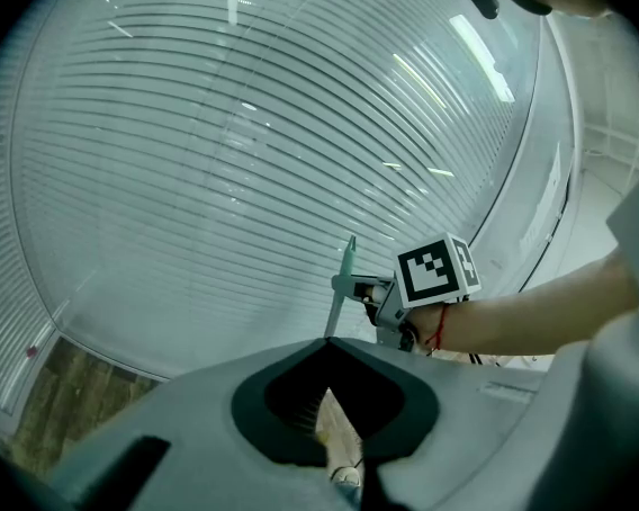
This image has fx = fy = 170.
<question>Is it the case that pixel (299, 187) is closer to the camera than pixel (273, 298)? True or false?</question>
<answer>True</answer>
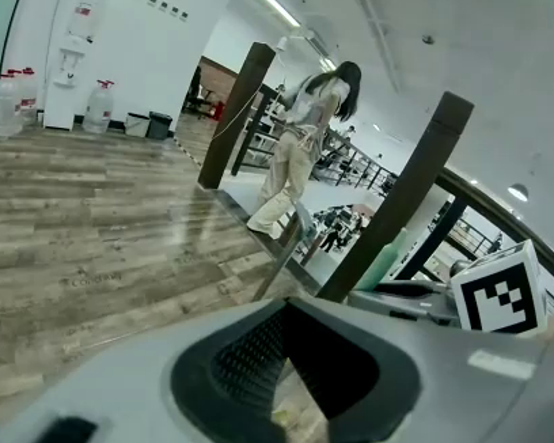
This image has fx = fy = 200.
<question>Is it the case that pixel (251, 177) is closer to the camera than pixel (189, 254)? True or false?</question>
<answer>False</answer>
